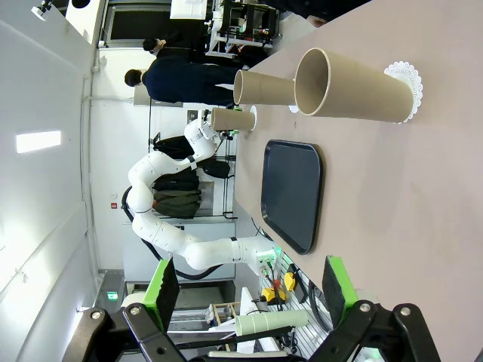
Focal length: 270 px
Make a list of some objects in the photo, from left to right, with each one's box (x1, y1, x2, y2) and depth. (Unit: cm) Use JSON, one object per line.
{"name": "ceiling light", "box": [17, 130, 61, 153], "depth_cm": 204.2}
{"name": "green exit sign", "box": [107, 292, 118, 300], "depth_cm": 419.1}
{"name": "dark jacket", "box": [153, 168, 199, 191], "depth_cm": 422.3}
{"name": "dark jacket", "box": [154, 190, 201, 219], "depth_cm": 422.0}
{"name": "dark jacket", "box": [154, 136, 194, 160], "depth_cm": 400.2}
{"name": "brown cardboard cup", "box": [211, 108, 255, 130], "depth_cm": 99.4}
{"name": "brown cardboard cup", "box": [233, 70, 295, 106], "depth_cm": 60.1}
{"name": "pale green cylinder", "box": [235, 310, 309, 336], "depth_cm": 83.2}
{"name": "black tray", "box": [261, 140, 323, 254], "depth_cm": 70.3}
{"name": "brown cardboard cup", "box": [294, 48, 413, 122], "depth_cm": 28.6}
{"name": "white paper doily", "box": [384, 61, 423, 124], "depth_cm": 32.9}

